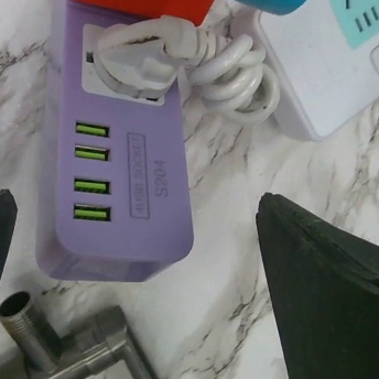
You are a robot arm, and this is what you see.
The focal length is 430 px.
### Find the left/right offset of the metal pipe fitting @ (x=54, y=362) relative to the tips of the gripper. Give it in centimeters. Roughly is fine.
left by 5

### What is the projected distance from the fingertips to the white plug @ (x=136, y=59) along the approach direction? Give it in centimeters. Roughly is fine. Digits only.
4

